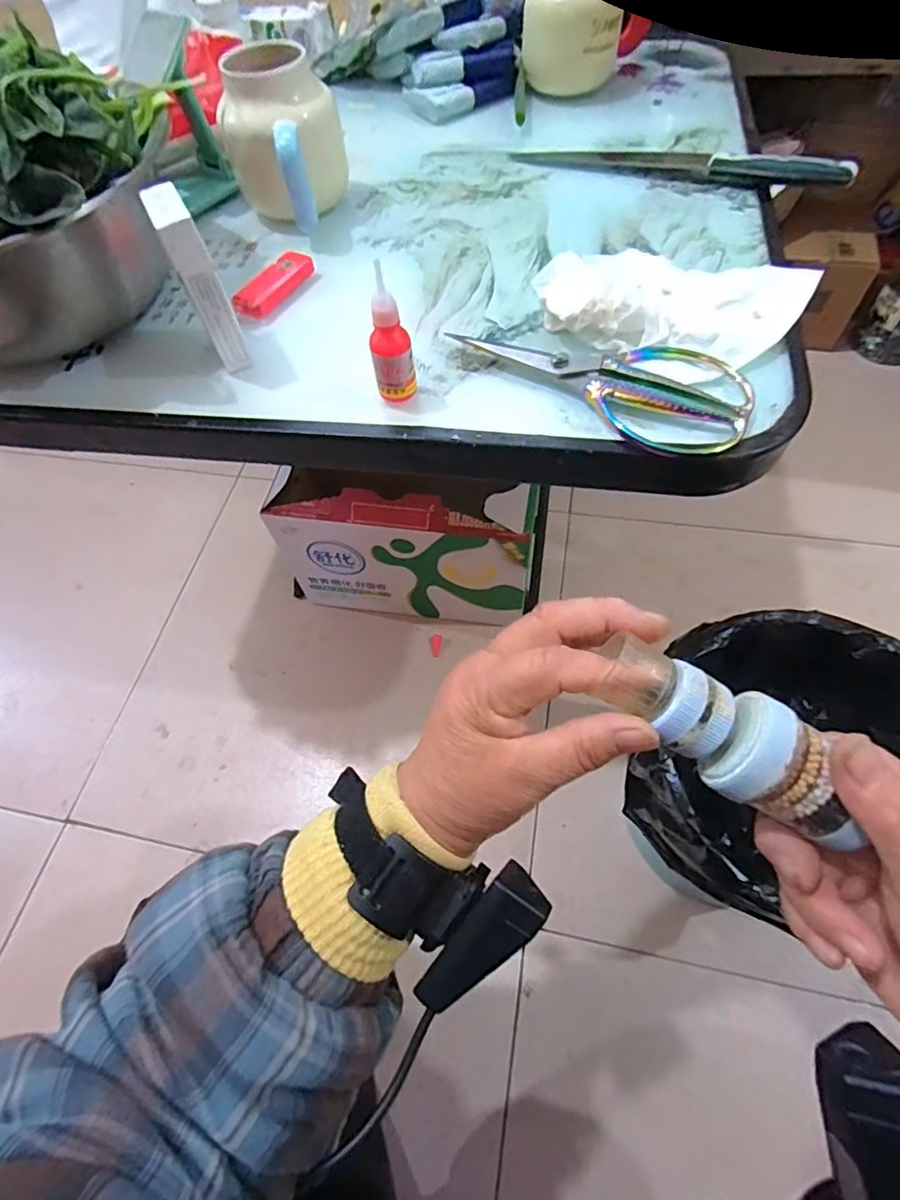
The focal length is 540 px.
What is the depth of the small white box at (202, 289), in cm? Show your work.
Endpoints: (156, 185), (241, 371)
Actual size ≈ 13.7 cm
Size in the image = √((241 - 156)² + (371 - 185)²) = 205 px
Distance from the camera = focal length × actual size / size in the image = 540 × 13.7 / 205 = 36.1 cm
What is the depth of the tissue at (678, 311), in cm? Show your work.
Endpoints: (532, 284), (803, 313)
Actual size ≈ 19.1 cm
Size in the image = √((803 - 532)² + (313 - 284)²) = 273 px
Distance from the camera = focal length × actual size / size in the image = 540 × 19.1 / 273 = 37.8 cm
